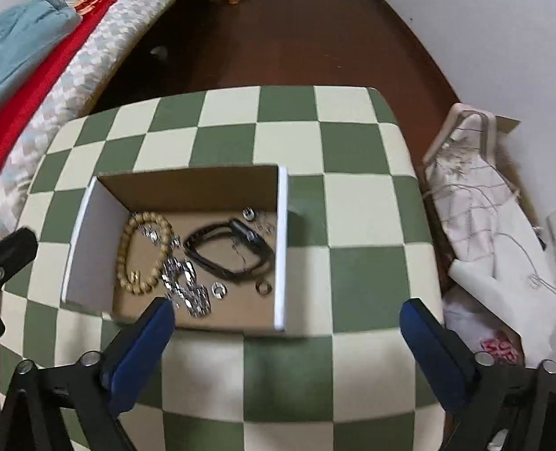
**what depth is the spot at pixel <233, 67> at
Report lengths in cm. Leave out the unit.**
109.5

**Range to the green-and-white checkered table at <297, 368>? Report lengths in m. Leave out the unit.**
0.209

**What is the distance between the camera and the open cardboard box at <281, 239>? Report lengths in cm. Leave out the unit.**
18.0

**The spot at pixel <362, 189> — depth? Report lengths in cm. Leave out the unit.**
27.6

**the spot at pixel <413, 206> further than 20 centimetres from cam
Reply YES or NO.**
YES

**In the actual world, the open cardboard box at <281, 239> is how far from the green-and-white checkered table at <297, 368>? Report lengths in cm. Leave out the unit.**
11.7

